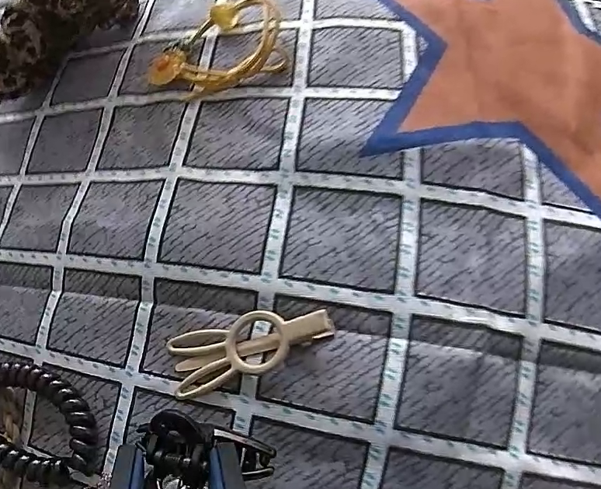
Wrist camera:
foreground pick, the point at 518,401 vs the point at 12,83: The point at 518,401
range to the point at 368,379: 13.7 cm
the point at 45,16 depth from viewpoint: 18.2 cm
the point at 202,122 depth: 18.4 cm
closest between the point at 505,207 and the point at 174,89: The point at 505,207
